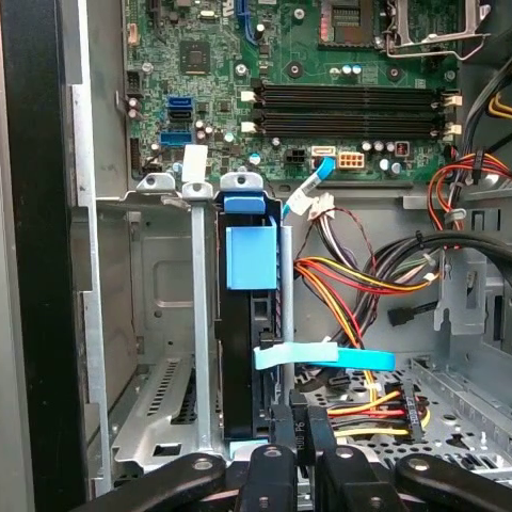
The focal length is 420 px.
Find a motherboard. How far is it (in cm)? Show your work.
Location: (280, 84)
Opposite edges: (127, 91), (452, 91)
Span in the image = 452 - 127 = 325 px
Physical span ≈ 23.1 cm
Depth = focal length × physical span / span in the image = 420 × 23.1 / 325 = 29.9 cm
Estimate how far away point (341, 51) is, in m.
0.305
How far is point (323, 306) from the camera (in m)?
0.335
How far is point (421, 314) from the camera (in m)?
0.346
